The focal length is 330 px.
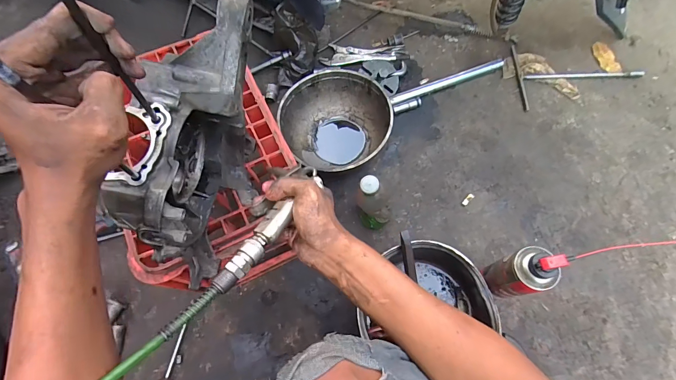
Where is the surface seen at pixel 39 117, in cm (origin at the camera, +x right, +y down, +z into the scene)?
(-16.5, -4.0, 18.5)

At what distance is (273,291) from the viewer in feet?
2.274

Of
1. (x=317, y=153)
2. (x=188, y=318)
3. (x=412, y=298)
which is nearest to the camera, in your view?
(x=188, y=318)

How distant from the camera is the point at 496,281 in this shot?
1.857ft

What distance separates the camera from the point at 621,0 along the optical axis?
0.650m

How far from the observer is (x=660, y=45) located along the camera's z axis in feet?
2.871

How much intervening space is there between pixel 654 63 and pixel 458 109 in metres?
0.546

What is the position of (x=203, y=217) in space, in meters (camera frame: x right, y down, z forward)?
(-0.182, 0.038, 0.452)

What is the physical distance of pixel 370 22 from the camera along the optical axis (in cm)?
94.0

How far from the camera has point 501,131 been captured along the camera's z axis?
790mm

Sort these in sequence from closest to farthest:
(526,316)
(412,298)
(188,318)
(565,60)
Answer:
(188,318), (412,298), (526,316), (565,60)

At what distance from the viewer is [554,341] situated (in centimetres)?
61.2

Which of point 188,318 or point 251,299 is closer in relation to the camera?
point 188,318

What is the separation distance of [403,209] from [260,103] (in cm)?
37.8

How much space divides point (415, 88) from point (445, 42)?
0.190 m

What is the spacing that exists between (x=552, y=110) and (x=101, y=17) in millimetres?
906

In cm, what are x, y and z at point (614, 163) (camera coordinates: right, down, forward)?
(61.9, -6.0, 73.6)

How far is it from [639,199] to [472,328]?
0.667m

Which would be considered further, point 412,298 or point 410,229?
point 410,229

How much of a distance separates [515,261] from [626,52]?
80.7cm

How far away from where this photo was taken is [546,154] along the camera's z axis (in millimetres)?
760

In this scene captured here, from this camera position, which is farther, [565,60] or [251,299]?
[565,60]

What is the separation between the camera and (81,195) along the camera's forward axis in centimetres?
22.0
